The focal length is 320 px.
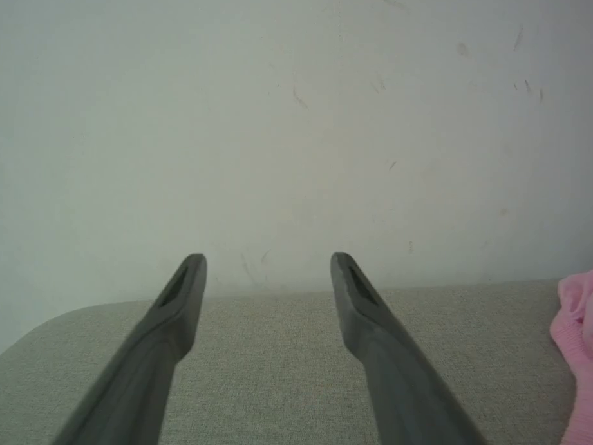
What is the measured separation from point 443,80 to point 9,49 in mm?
557

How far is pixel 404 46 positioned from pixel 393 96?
0.056 m

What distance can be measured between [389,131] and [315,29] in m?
0.150

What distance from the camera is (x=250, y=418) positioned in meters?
0.225

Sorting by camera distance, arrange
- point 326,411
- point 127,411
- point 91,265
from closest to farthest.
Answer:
point 127,411, point 326,411, point 91,265

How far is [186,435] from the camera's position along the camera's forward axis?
0.222m

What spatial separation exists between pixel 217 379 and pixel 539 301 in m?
0.304

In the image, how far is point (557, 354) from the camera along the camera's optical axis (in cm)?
24.2

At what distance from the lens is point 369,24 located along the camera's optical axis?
35.5cm

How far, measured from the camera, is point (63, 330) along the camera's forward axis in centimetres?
37.7

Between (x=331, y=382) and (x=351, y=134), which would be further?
(x=351, y=134)

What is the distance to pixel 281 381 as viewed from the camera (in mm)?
252

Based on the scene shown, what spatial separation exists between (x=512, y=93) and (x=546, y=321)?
0.869 ft

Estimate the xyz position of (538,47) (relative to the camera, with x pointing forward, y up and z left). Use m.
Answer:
(0.358, 0.201, -0.278)

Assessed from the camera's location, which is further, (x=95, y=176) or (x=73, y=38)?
(x=95, y=176)

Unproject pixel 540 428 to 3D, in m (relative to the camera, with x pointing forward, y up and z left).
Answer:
(0.194, -0.126, -0.149)

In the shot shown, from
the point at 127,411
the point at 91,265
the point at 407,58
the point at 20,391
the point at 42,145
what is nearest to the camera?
the point at 127,411

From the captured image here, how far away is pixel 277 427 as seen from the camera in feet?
0.711

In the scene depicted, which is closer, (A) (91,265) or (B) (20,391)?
(B) (20,391)

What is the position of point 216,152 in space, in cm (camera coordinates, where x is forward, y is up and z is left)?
(42.4, 9.5, 10.9)

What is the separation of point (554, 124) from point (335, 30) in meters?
0.293

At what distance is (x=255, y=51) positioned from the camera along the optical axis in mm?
371

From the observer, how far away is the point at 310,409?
22.7 cm
